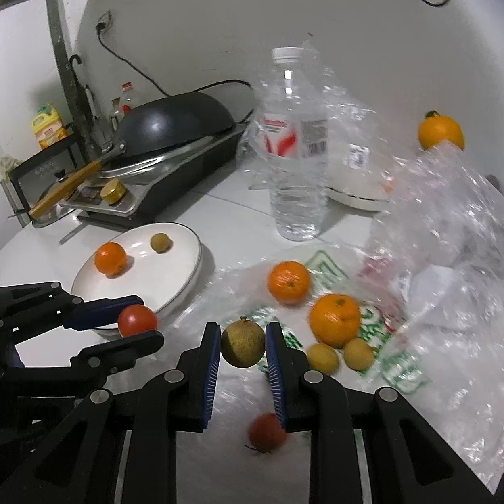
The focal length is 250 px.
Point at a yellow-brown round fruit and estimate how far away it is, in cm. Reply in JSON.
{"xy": [242, 341], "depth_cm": 11.6}
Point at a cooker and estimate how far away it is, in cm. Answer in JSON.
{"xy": [191, 167], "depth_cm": 42.0}
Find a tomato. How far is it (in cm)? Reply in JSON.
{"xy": [266, 433], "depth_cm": 13.3}
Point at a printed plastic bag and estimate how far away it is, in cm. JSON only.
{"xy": [403, 363], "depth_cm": 16.1}
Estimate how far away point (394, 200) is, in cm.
18.8
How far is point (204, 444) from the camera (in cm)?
14.7
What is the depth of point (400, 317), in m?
0.171
